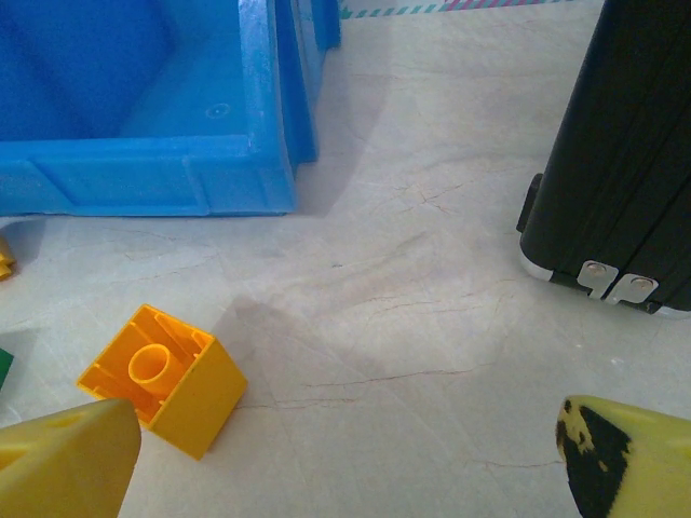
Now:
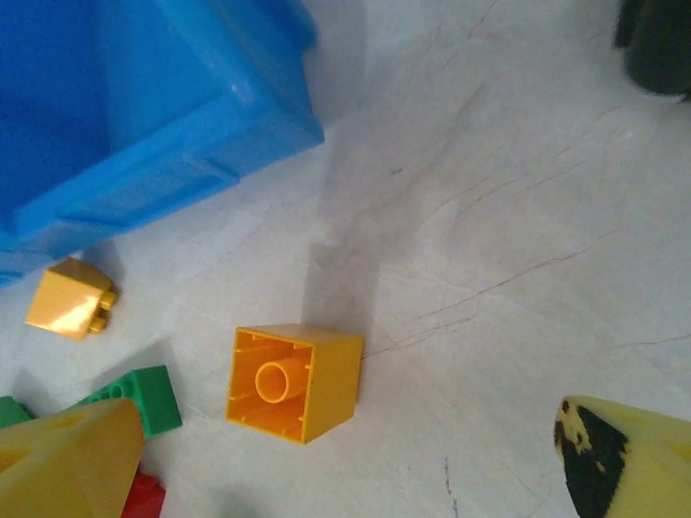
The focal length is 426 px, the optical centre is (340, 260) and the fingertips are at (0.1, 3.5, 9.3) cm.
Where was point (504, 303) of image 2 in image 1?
[388, 395]
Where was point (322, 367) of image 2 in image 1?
[207, 366]
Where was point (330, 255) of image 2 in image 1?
[251, 308]
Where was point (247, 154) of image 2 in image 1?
[232, 188]
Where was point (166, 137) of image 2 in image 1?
[176, 143]
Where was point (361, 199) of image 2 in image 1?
[299, 275]
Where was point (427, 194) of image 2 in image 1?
[355, 290]
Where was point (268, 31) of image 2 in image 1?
[287, 128]
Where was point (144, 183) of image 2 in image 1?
[130, 171]
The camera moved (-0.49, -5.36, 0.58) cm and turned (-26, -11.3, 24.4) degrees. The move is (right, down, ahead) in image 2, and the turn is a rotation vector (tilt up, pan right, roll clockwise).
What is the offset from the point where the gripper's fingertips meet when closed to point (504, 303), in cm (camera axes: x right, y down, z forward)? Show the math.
In image 1: (388, 395)
Lens distortion: small
Without the rotation = (388, 395) rotated by (26, 11.3, -24.4) degrees = (485, 153)
Parallax in y = 153 - 303 = -150 px
Pixels from centre = 153 - 260 = -107 px
Depth = (focal length * move down - pixels from centre * move ahead) / parallax = (426 * (-5.36) - (-107) * 0.58) / (-150) = (-2283.36 - (-62.06)) / (-150) = -2221.3 / (-150) = 14.8 cm
Right of the camera = (x - centre x) * depth / focal length = (504 - 340) * 14.8 / 426 = 5.7 cm
Down from the camera = (y - centre y) * depth / focal length = (303 - 260) * 14.8 / 426 = 1.5 cm
Offset = (right, down, depth) - fingertips = (5.7, 1.5, 14.8) - (0.1, 3.5, 9.3) = (5.6, -2.0, 5.5) cm
Would the fingertips close on that exact spot? no
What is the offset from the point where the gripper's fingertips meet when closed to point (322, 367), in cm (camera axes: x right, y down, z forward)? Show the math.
In image 1: (207, 366)
Lens distortion: small
Without the rotation = (207, 366) rotated by (26, 11.3, -24.4) degrees = (308, 200)
Parallax in y = 200 - 367 = -167 px
Pixels from centre = 200 - 260 = -60 px
Depth = (focal length * move down - pixels from centre * move ahead) / parallax = (426 * (-5.36) - (-60) * 0.58) / (-167) = (-2283.36 - (-34.8)) / (-167) = -2248.56 / (-167) = 13.5 cm
Right of the camera = (x - centre x) * depth / focal length = (322 - 340) * 13.5 / 426 = -0.6 cm
Down from the camera = (y - centre y) * depth / focal length = (367 - 260) * 13.5 / 426 = 3.4 cm
Offset = (right, down, depth) - fingertips = (-0.6, 3.4, 13.5) - (0.1, 3.5, 9.3) = (-0.7, -0.1, 4.2) cm
Would the fingertips close on that exact spot? no
